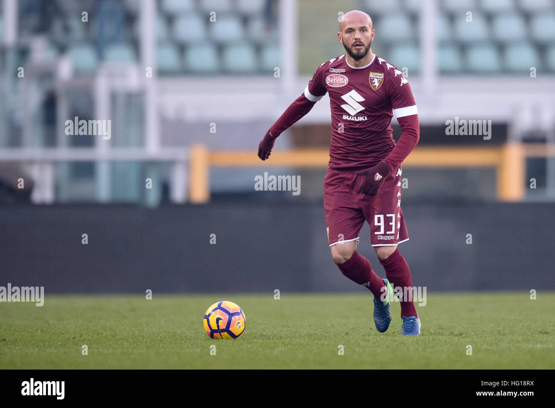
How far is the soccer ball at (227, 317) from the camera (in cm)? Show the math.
Endpoints: (203, 319), (246, 319)
Actual span ≈ 28.6 cm
Span in the image = 246 - 203 = 43 px
Focal length ≈ 770 px
Distance = focal length * actual span / span in the image = 770 * 28.6 / 43 = 512.1 cm
